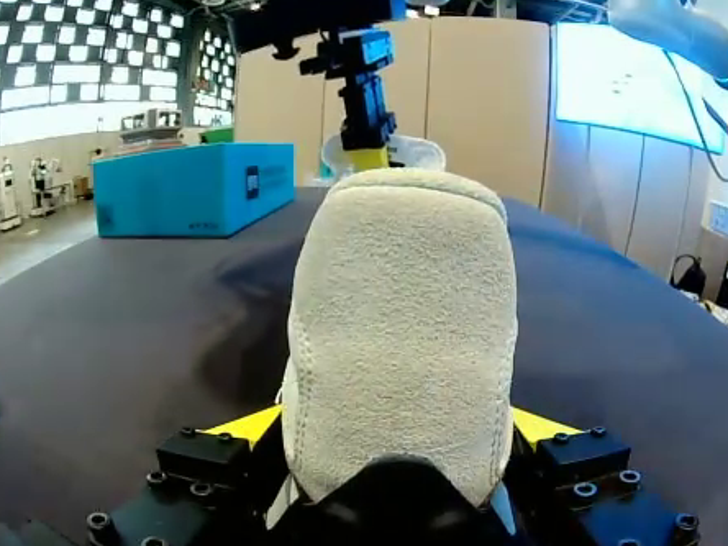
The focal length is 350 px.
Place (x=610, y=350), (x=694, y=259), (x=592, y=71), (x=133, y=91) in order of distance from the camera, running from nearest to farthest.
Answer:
(x=610, y=350)
(x=592, y=71)
(x=694, y=259)
(x=133, y=91)

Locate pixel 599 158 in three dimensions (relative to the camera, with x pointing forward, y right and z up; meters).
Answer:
(1.887, 1.594, 0.806)

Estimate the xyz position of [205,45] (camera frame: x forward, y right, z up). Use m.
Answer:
(5.235, -3.229, 4.455)

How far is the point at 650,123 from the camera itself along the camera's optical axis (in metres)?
1.25

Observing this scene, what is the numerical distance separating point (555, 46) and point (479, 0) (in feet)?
11.49

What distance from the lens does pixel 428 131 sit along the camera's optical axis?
6.972 feet

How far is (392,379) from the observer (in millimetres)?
78

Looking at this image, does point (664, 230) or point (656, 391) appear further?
point (664, 230)

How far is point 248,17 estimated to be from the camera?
0.16m

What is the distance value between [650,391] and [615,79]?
2027 millimetres

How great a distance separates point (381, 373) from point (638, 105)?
2.10 metres

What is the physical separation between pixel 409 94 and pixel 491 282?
234.1cm

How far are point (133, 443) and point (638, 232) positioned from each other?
2.79m

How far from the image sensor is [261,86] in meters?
2.40

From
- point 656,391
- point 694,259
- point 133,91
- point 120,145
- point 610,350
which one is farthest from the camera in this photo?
point 133,91

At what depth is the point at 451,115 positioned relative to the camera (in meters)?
2.04

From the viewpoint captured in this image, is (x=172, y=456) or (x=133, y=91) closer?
(x=172, y=456)

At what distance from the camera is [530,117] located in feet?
6.17

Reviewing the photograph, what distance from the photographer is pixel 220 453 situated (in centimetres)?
7.1

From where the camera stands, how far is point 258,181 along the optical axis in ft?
1.93

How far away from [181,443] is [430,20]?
8.371ft

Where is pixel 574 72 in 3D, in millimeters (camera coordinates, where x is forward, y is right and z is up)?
(1505, 1200, 1192)

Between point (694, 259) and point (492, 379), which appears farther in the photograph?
point (694, 259)
